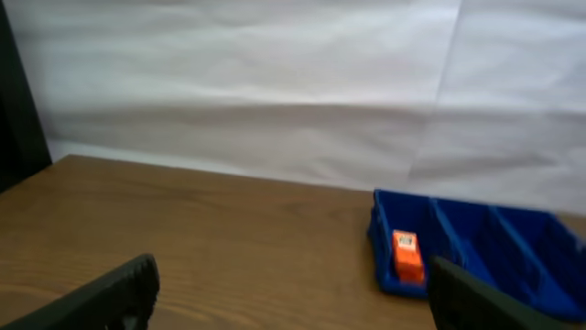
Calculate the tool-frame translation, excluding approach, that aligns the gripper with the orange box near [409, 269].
Right 6 inches / down 10 inches
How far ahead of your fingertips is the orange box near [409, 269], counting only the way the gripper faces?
10 inches
